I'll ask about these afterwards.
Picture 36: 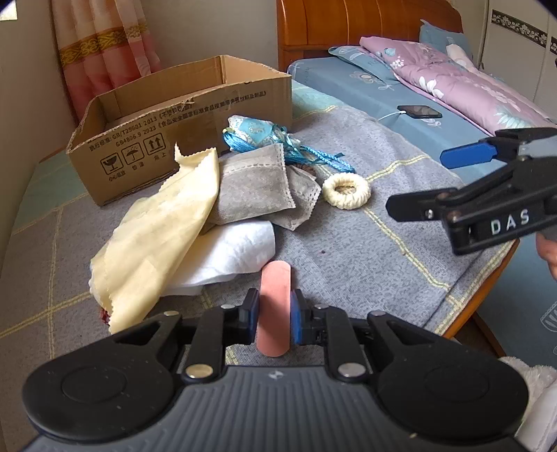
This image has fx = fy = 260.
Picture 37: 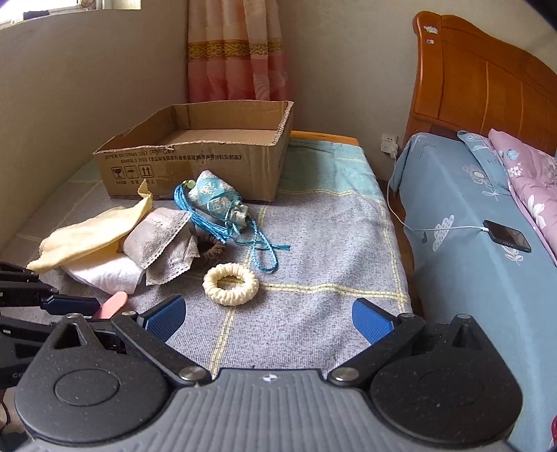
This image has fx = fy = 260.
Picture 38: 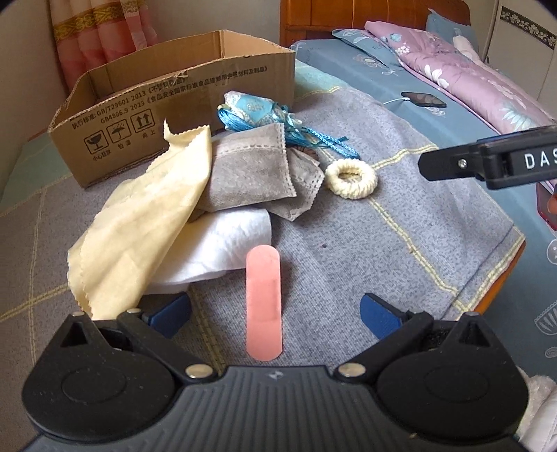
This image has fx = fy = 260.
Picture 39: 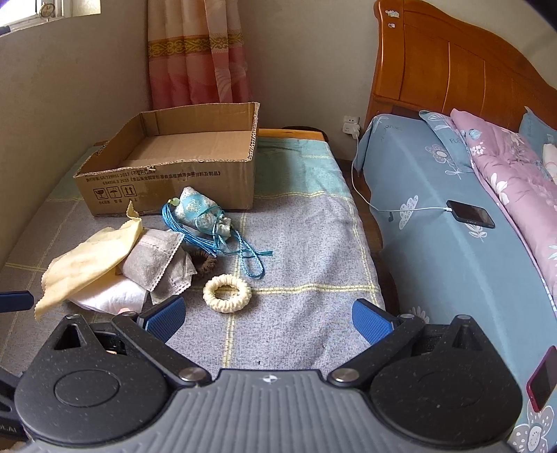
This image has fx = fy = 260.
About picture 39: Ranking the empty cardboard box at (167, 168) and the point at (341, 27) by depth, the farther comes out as the point at (341, 27).
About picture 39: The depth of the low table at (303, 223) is 32 cm.
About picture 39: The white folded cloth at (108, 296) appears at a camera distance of 22 cm.
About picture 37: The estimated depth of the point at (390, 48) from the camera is 87 cm.
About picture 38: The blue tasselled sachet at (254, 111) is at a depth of 21 cm.
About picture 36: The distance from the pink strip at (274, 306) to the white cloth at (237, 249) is 5 cm.
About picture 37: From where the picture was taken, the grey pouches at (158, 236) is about 21 cm away.
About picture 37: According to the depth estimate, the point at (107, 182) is 31 cm from the camera.
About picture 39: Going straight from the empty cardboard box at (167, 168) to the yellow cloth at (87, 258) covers 14 cm.
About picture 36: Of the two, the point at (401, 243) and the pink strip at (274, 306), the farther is the point at (401, 243).
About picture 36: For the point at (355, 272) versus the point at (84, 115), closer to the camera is the point at (355, 272).
